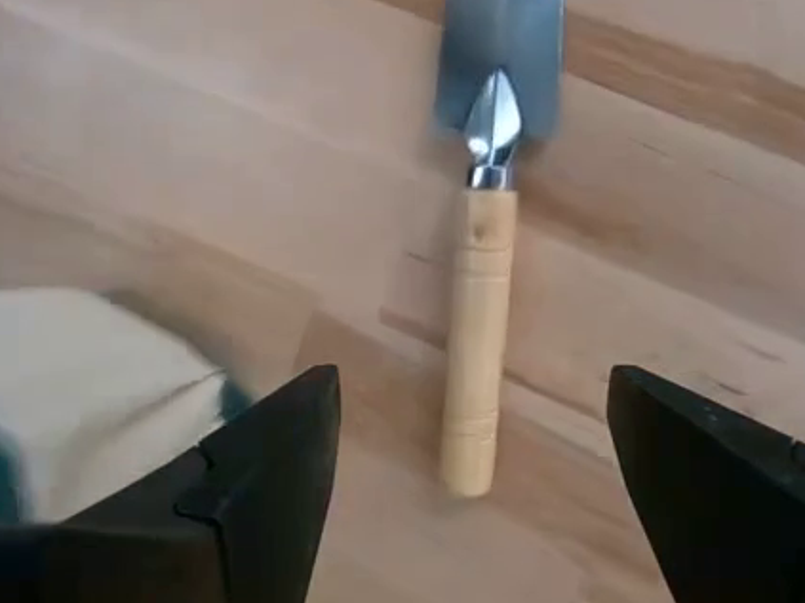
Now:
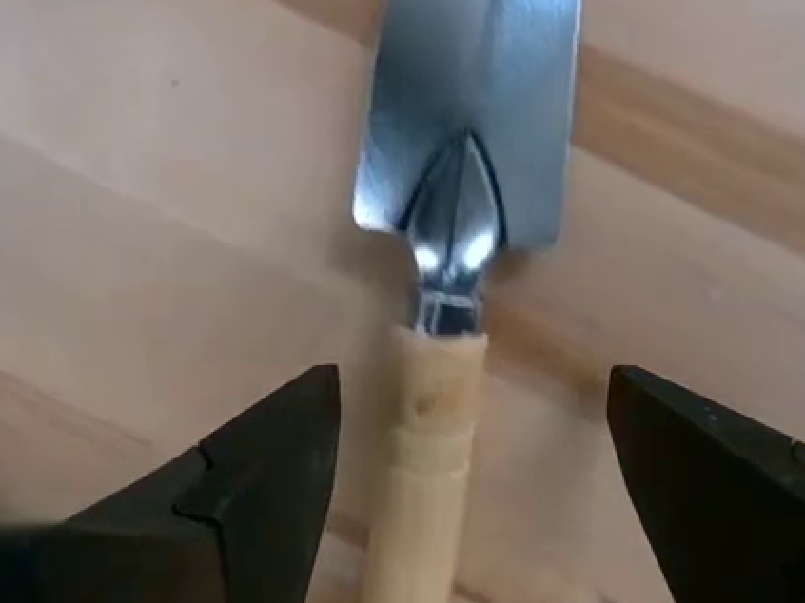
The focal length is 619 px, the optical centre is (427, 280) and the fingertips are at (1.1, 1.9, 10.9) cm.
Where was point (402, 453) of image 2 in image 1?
[465, 266]
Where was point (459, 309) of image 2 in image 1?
[496, 171]
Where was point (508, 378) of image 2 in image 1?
[540, 229]
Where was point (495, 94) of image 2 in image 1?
[515, 41]
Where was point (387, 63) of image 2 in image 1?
[449, 30]
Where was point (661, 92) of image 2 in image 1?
[615, 32]
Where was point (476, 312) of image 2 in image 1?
[508, 174]
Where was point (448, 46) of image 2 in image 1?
[484, 17]
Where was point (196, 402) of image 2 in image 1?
[336, 255]
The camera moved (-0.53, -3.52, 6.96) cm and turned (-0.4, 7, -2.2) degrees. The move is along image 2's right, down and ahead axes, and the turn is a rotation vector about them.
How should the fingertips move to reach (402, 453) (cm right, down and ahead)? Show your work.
Match in image 1: (465, 266)
Lens distortion: small
Corrected for the turn = (465, 266) rotated by (0.4, -7, 2.2) degrees = (390, 262)
Parallax in y = 262 - 453 = -191 px
Pixels from centre = 262 - 280 = -18 px
Depth = (focal length * move down - pixels from centre * move ahead) / parallax = (619 * (-3.52) - (-18) * 6.96) / (-191) = (-2178.88 - (-125.28)) / (-191) = -2053.6 / (-191) = 10.8 cm
Right of the camera = (x - centre x) * depth / focal length = (402 - 427) * 10.8 / 619 = -0.4 cm
Down from the camera = (y - centre y) * depth / focal length = (453 - 280) * 10.8 / 619 = 3.0 cm
Offset = (right, down, depth) - fingertips = (-0.4, 3.0, 10.8) - (1.1, 1.9, 10.9) = (-1.5, 1.1, -0.1) cm
Between the fingers? maybe
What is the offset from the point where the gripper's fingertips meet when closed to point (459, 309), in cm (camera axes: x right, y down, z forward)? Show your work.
Match in image 1: (496, 171)
Lens distortion: small
Corrected for the turn = (496, 171) rotated by (0.4, -7, 2.2) degrees = (424, 169)
Parallax in y = 169 - 309 = -140 px
Pixels from centre = 169 - 280 = -111 px
Depth = (focal length * move down - pixels from centre * move ahead) / parallax = (619 * (-3.52) - (-111) * 6.96) / (-140) = (-2178.88 - (-772.56)) / (-140) = -1406.32 / (-140) = 10.0 cm
Right of the camera = (x - centre x) * depth / focal length = (459 - 427) * 10.0 / 619 = 0.5 cm
Down from the camera = (y - centre y) * depth / focal length = (309 - 280) * 10.0 / 619 = 0.5 cm
Offset = (right, down, depth) - fingertips = (0.5, 0.5, 10.0) - (1.1, 1.9, 10.9) = (-0.6, -1.4, -0.9) cm
Between the fingers? maybe
